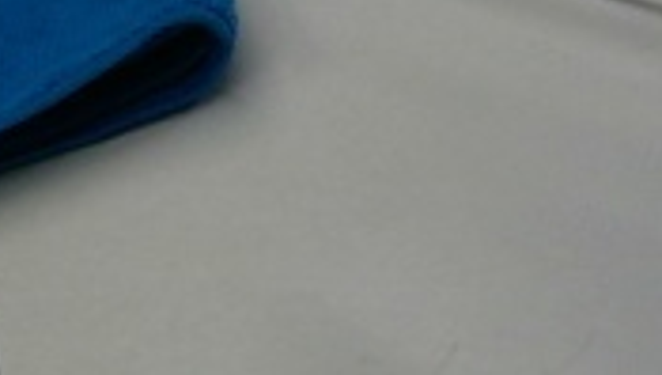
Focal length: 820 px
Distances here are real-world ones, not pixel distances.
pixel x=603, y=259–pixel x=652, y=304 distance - 14mm
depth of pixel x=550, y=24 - 220mm
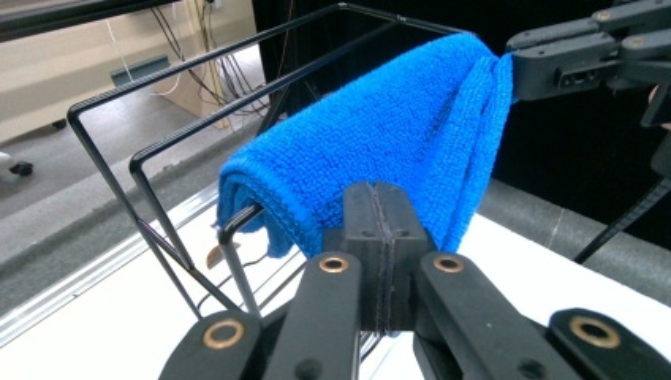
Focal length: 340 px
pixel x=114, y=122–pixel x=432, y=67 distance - 1879mm
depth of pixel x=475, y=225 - 445mm
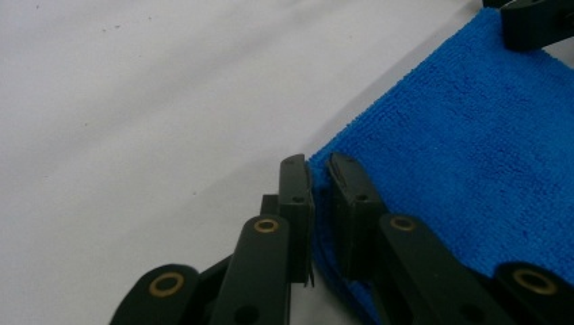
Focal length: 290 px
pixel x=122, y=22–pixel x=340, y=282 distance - 149mm
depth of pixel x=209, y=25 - 145mm
